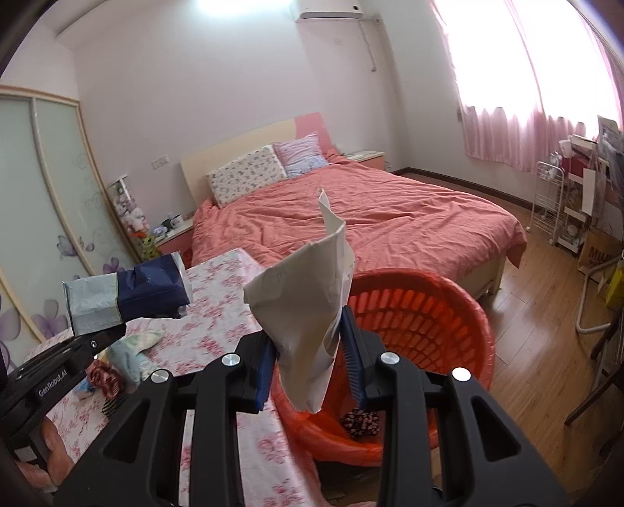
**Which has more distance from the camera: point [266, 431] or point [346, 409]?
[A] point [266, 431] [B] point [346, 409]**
[B] point [346, 409]

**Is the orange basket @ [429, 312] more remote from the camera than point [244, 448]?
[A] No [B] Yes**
[B] Yes

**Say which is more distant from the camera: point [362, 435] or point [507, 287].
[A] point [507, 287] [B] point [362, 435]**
[A] point [507, 287]

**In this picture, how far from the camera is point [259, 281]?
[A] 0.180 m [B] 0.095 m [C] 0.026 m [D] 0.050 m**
[B] 0.095 m

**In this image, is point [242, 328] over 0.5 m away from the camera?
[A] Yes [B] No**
[B] No

